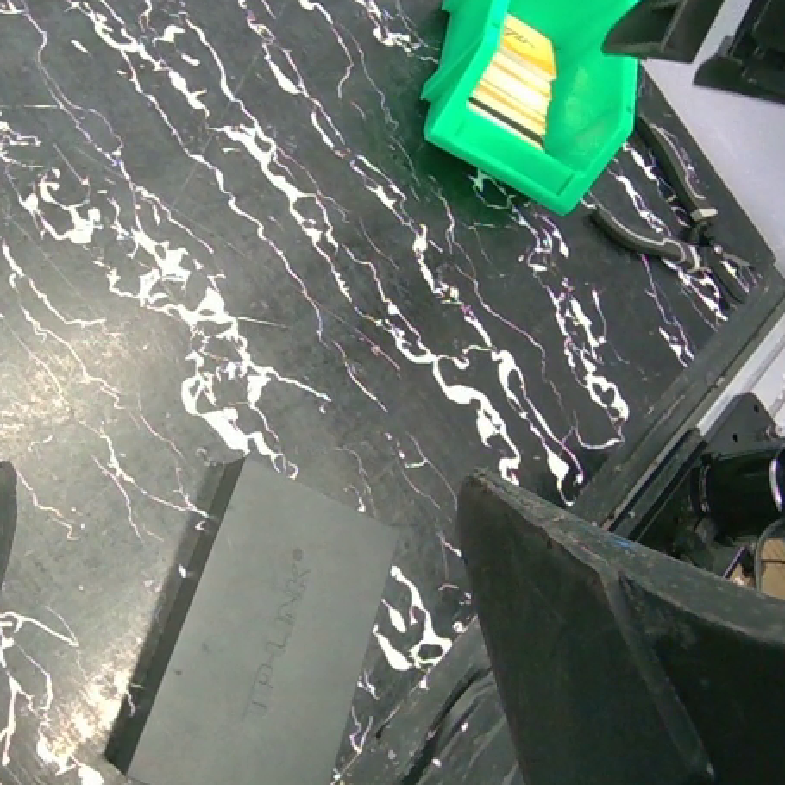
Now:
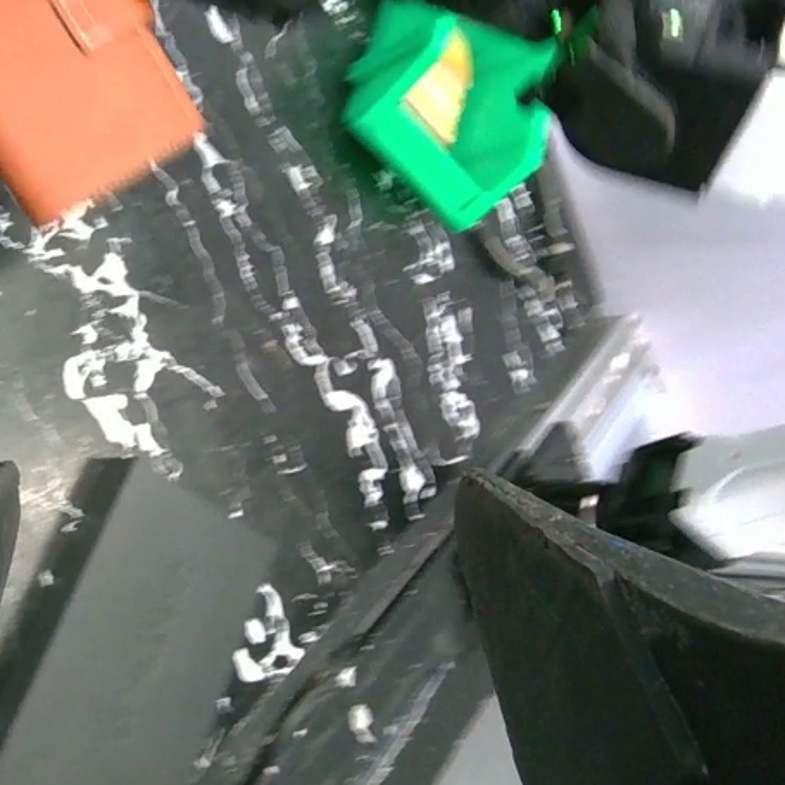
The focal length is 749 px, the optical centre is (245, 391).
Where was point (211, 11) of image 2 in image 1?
[275, 71]
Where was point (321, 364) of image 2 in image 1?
[432, 363]
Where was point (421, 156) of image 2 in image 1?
[501, 149]
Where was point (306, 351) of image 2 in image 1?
[412, 352]
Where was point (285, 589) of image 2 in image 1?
[423, 578]
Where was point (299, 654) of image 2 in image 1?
[447, 645]
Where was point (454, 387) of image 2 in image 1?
[590, 370]
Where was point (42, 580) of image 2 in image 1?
[180, 574]
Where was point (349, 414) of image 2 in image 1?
[474, 406]
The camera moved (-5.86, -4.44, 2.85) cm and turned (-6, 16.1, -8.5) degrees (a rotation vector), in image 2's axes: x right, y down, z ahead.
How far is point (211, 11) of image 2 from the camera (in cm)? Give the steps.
In image 1: (275, 71)
Lens distortion: small
With the camera's turn undone = (275, 71) rotated by (6, -16.1, 8.5) degrees = (115, -42)
Parallax in x = 115 − 211 = -96 px
Pixels from centre = 115 − 245 = -130 px
Depth = (focal length × move right − pixels from centre × move ahead) / parallax = (749 × (-5.86) − (-130) × 2.85) / (-96) = (-4389.14 − (-370.5)) / (-96) = -4018.64 / (-96) = 41.9 cm
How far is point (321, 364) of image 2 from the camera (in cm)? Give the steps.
In image 1: (432, 363)
Lens distortion: small
With the camera's turn undone = (432, 363) rotated by (6, -16.1, 8.5) degrees = (227, 298)
Parallax in x = 227 − 321 = -94 px
Pixels from centre = 227 − 245 = -18 px
Depth = (focal length × move right − pixels from centre × move ahead) / parallax = (749 × (-5.86) − (-18) × 2.85) / (-94) = (-4389.14 − (-51.3)) / (-94) = -4337.84 / (-94) = 46.1 cm
